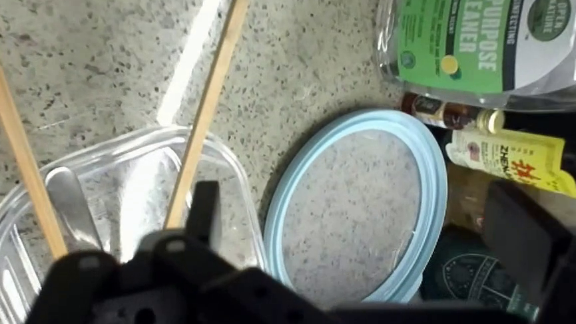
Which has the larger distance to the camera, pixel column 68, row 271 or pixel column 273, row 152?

pixel column 273, row 152

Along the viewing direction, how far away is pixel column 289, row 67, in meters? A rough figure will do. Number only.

0.33

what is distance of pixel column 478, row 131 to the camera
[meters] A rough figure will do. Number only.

0.37

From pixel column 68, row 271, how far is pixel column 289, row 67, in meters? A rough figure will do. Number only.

0.25

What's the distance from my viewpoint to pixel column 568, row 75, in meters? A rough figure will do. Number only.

0.28

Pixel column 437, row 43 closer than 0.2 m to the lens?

no

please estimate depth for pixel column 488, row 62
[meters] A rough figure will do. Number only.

0.30

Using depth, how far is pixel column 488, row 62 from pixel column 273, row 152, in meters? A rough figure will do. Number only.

0.15

